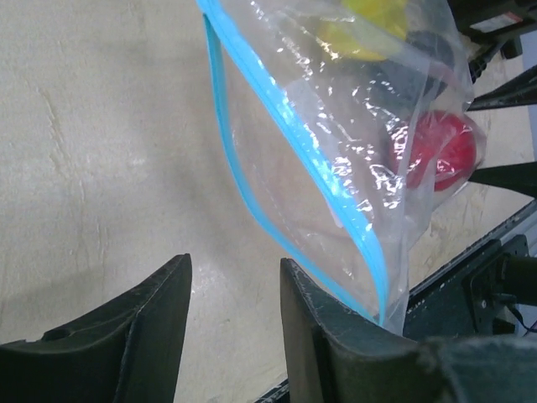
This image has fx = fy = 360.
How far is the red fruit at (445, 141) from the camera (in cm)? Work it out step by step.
True size ≈ 6.4 cm
Opposite edges: (438, 190), (450, 113)
Size in pixels = √((450 - 438)² + (190 - 113)²) = 78 px
Distance = focal length · true size / size in pixels = 360 · 6.4 / 78 = 29.5 cm
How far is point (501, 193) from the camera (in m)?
0.523
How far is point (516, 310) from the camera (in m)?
0.484
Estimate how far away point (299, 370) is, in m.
0.089
